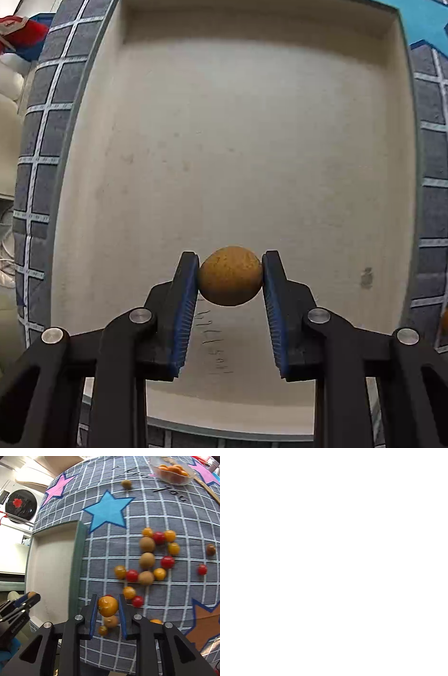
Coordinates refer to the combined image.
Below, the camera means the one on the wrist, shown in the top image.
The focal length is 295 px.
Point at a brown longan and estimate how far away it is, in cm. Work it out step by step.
Pixel: (230, 275)
Edges: (230, 245), (230, 306)
Size in pixels = 306 − 245 = 61 px
Physical size ≈ 2.3 cm
Distance from the camera = focal length × physical size ÷ size in pixels = 295 × 2.3 ÷ 61 = 11.1 cm
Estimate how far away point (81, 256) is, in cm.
17.1
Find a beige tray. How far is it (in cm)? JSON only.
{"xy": [237, 125], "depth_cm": 18.1}
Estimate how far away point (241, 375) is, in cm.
15.7
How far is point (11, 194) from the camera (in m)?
0.726
